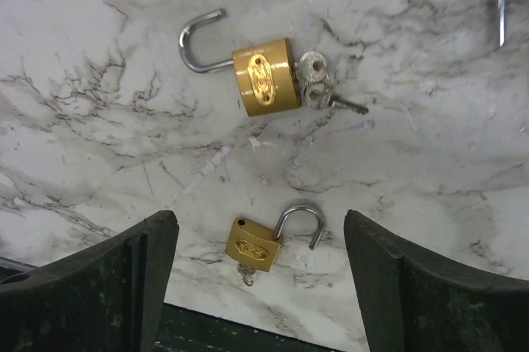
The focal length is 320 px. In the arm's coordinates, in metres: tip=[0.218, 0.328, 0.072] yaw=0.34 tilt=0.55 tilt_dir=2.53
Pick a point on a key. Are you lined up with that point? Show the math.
Key: pixel (322, 99)
Where the gripper would land: (295, 169)
Gap right in the image ~ 0.015 m
Gap up in the image ~ 0.046 m
Image right, in the arm's axes = (cos(yaw), sin(yaw)) = (cos(0.34), sin(0.34)) = (0.943, 0.333)
Image up, in the arm's axes = (-sin(yaw), cos(yaw)) = (-0.333, 0.943)
Move = gap right * image right + gap up * image up = 0.015 * (0.943, 0.333) + 0.046 * (-0.333, 0.943) = (-0.001, 0.048) m
Goal = tip + move = (0.218, 0.328) + (-0.001, 0.048) = (0.217, 0.376) m
Distance to move = sqrt((-0.001)**2 + 0.048**2) = 0.048 m
Lined up (within 0.02 m)? 0.048 >= 0.02, so no
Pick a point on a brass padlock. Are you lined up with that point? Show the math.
Brass padlock: pixel (254, 241)
Where the gripper would land: (295, 169)
Gap right in the image ~ -0.026 m
Gap up in the image ~ -0.055 m
Image right, in the arm's axes = (cos(yaw), sin(yaw)) = (cos(0.34), sin(0.34)) = (0.943, 0.333)
Image up, in the arm's axes = (-sin(yaw), cos(yaw)) = (-0.333, 0.943)
Move = gap right * image right + gap up * image up = -0.026 * (0.943, 0.333) + (-0.055) * (-0.333, 0.943) = (-0.006, -0.061) m
Goal = tip + move = (0.218, 0.328) + (-0.006, -0.061) = (0.212, 0.267) m
Distance to move = sqrt((-0.006)**2 + (-0.061)**2) = 0.061 m
Lined up (within 0.02 m)? 0.061 >= 0.02, so no
